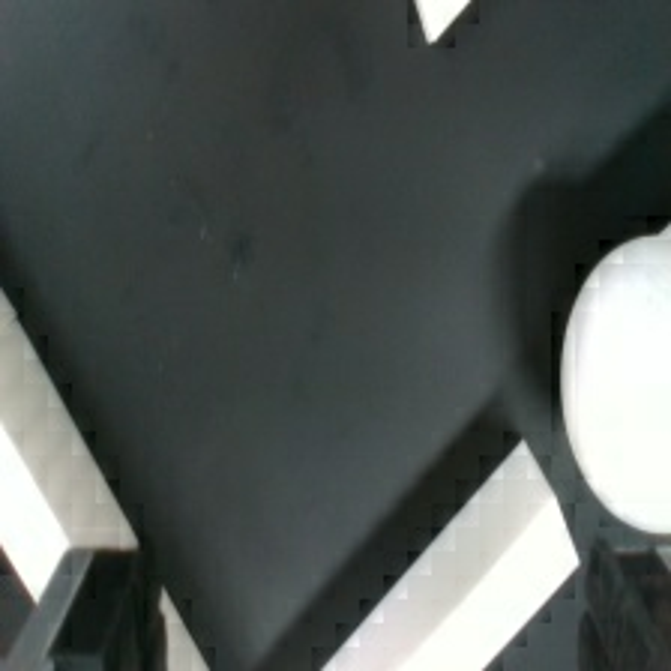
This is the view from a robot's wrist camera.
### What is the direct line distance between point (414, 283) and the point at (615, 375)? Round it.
About 7 cm.

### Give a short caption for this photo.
White objects on a dark surface

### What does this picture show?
A close view of a dark, flat surface with white blocky pieces and a rounded white object near the edges, and dark gripper parts at the bottom corners.

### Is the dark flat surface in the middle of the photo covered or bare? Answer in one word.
Bare

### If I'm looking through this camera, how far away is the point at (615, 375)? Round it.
Depth: 16 cm.

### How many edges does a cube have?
A cube has 12 edges.

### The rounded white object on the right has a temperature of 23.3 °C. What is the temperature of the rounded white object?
23.3 °C

